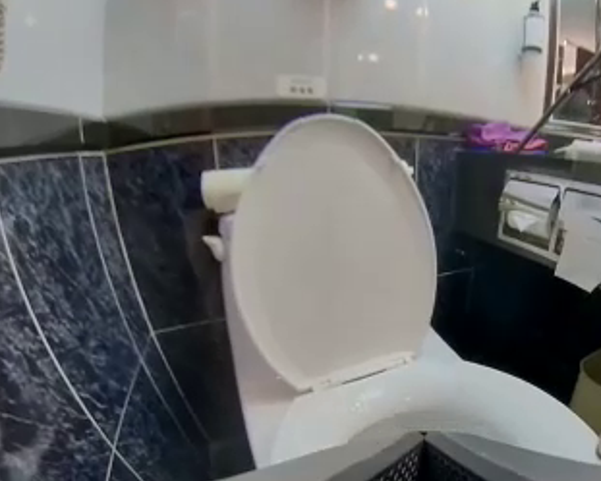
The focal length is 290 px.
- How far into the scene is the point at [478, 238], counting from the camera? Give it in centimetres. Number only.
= 66.5
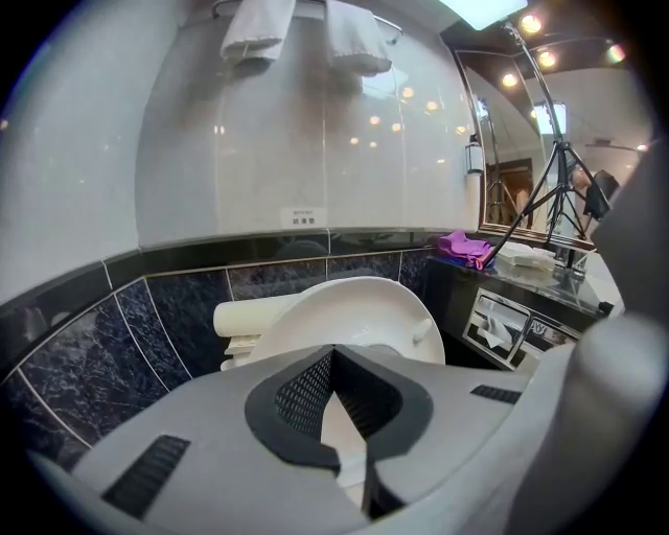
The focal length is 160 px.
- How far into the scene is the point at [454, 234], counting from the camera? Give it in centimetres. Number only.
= 47.5
